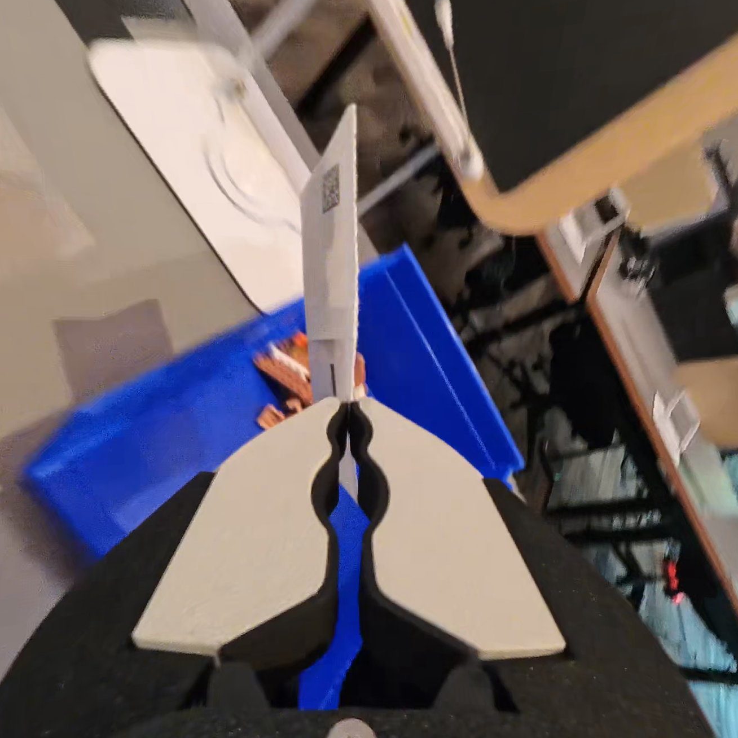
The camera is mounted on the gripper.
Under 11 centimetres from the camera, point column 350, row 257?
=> nope
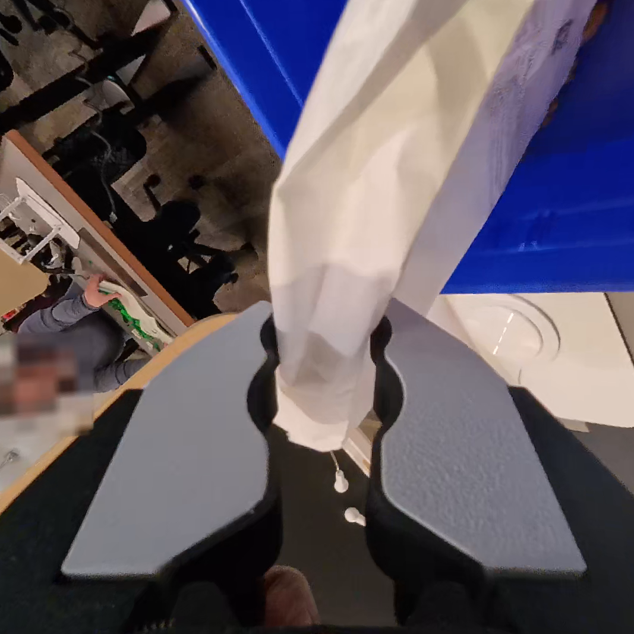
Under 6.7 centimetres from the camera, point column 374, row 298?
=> nope
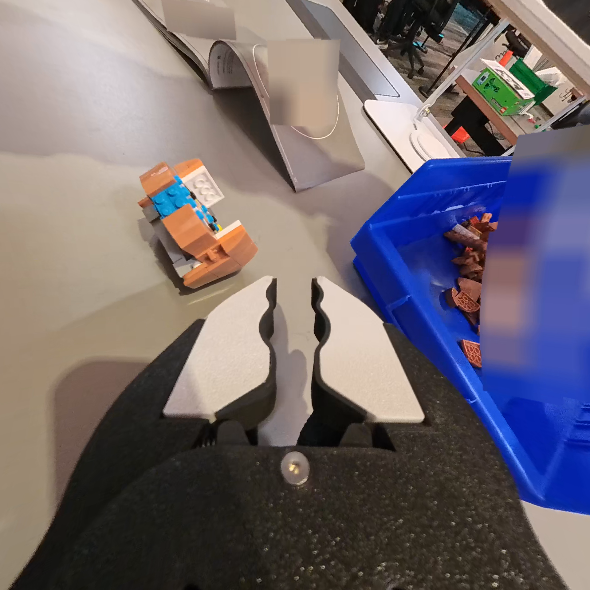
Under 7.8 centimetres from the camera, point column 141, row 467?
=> yep
